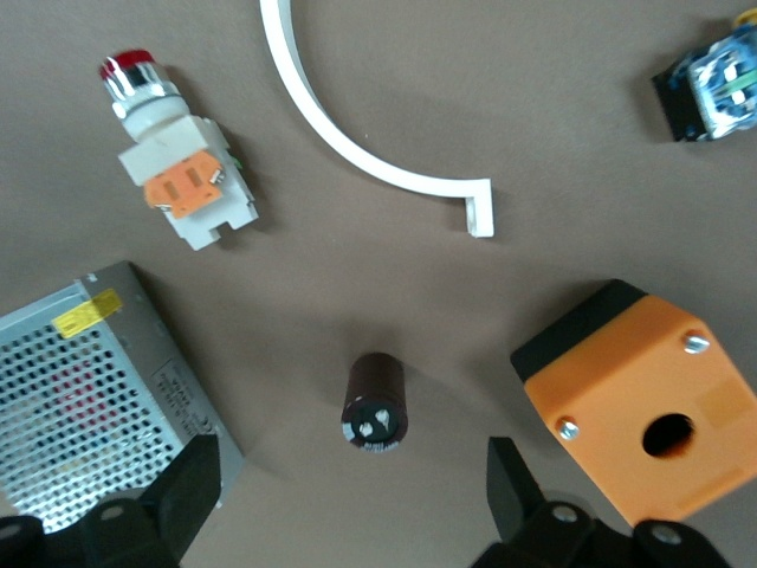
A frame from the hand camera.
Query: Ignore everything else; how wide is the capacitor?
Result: 2.7 centimeters
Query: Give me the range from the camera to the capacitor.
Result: 19.9 centimeters
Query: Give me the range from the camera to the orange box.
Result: 18.2 centimeters
